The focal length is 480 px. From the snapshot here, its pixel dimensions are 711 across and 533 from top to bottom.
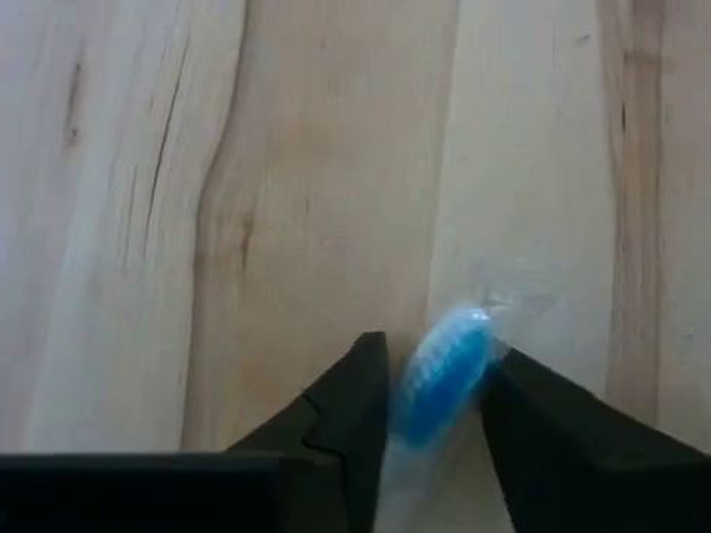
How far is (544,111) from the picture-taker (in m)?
0.118

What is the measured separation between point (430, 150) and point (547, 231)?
0.035 metres

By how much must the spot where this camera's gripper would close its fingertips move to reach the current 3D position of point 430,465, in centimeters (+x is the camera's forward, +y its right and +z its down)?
(-0.2, -0.1, 2.5)

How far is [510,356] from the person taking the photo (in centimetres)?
9.2

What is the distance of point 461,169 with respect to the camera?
4.61 inches

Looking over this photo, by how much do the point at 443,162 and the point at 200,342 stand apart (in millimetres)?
73

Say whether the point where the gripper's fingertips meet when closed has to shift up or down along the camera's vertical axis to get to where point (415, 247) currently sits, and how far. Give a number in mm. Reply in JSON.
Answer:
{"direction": "up", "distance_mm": 24}

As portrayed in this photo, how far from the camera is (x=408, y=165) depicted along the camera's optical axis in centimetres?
11.8

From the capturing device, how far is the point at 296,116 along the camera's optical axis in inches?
4.78

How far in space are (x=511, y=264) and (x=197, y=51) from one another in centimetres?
9.6

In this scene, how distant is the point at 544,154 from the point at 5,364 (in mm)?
138

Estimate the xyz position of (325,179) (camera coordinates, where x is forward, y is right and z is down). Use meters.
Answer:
(0.119, -0.007, -0.021)

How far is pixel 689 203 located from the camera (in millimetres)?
113

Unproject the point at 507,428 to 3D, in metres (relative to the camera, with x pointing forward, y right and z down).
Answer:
(0.084, 0.027, 0.029)

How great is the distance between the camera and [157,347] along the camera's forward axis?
115mm

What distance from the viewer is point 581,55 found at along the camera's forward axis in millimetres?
120

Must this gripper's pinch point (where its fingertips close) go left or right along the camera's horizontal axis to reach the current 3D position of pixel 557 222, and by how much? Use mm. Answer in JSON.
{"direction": "right", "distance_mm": 32}

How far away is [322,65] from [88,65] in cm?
5.9

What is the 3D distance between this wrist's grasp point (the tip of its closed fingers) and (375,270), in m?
0.024

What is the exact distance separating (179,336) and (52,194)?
48mm

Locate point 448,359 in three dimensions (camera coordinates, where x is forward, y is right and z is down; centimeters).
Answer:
(9.7, 1.9, 1.9)

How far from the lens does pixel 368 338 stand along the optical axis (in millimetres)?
105
